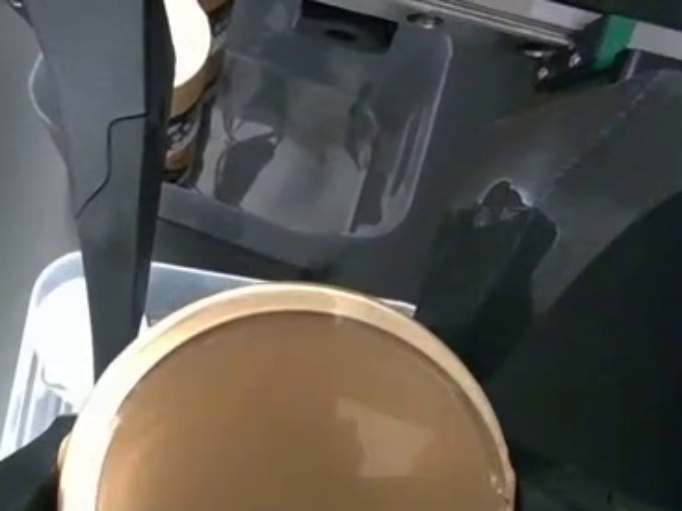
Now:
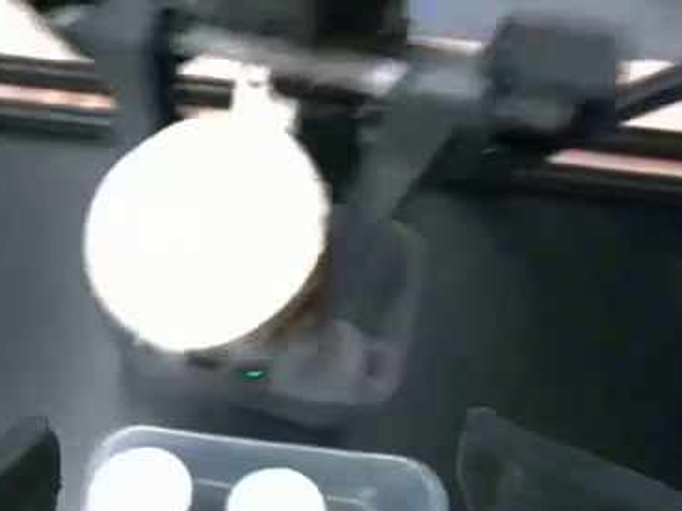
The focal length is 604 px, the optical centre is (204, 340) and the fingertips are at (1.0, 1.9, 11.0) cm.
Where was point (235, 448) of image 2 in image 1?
[207, 281]
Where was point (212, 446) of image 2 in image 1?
[180, 279]
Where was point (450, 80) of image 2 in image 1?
out of view
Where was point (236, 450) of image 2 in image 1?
[209, 284]
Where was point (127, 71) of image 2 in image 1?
out of view
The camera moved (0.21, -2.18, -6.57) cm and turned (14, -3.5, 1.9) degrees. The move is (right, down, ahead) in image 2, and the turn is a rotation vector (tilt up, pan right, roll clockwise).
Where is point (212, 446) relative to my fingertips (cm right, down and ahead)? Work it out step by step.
Same point in image 1: (180, 279)
Lens distortion: small, but the parallax is too slight for a reliable depth
Depth ≈ 36.4 cm
Right of the camera = (x − centre x) × depth ÷ focal length = (212 − 204) × 36.4 ÷ 604 = 0.5 cm
Down from the camera = (y − centre y) × depth ÷ focal length = (446 − 340) × 36.4 ÷ 604 = 6.4 cm
From the fingertips = (right, down, depth) − fingertips = (0.5, 6.4, 36.4) − (1.0, 1.9, 11.0) = (-0.5, 4.5, 25.4) cm
If I closed now, would that point be between the fingertips? no
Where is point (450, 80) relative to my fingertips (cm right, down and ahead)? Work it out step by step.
Same point in image 1: out of view, so can't triangulate
Depth ≈ 16.5 cm
Right of the camera = (x − centre x) × depth ÷ focal length = (450 − 204) × 16.5 ÷ 604 = 6.7 cm
Down from the camera = (y − centre y) × depth ÷ focal length = (80 − 340) × 16.5 ÷ 604 = -7.1 cm
From the fingertips = (right, down, depth) − fingertips = (6.7, -7.1, 16.5) − (1.0, 1.9, 11.0) = (5.7, -9.0, 5.5) cm
If I closed now, would that point be between the fingertips? no
